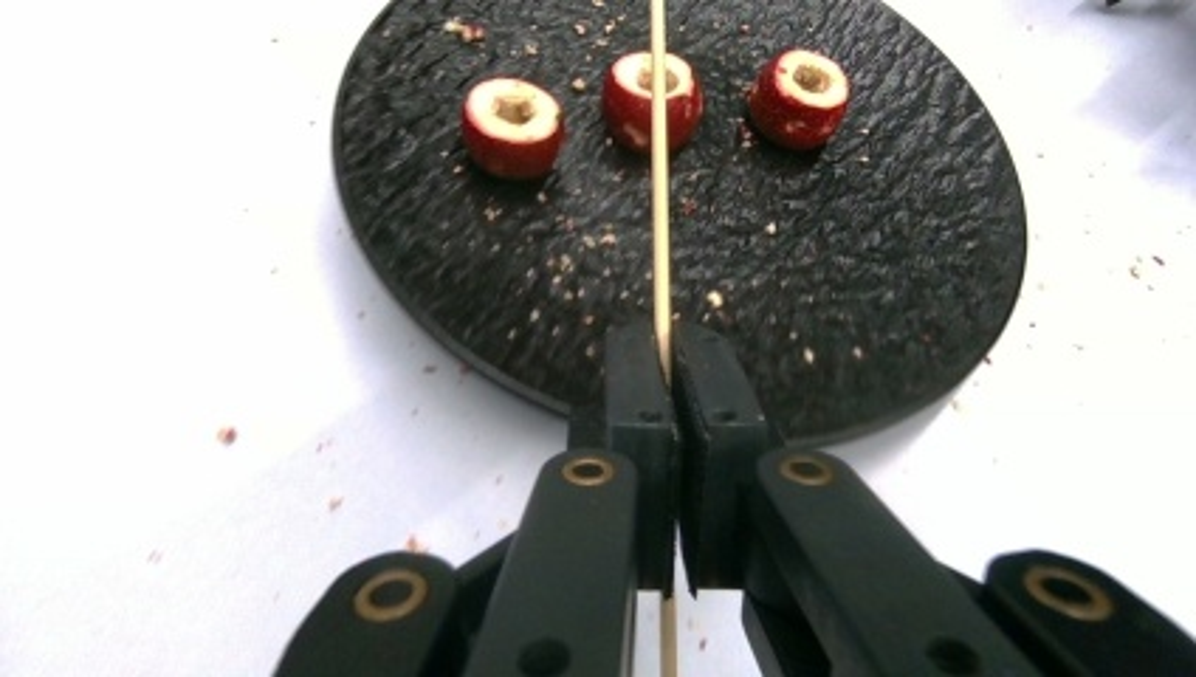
| the red cored fruit seen at <511, 119> width (real) (mm) | 27 |
| estimated depth of the black plate (mm) | 187 |
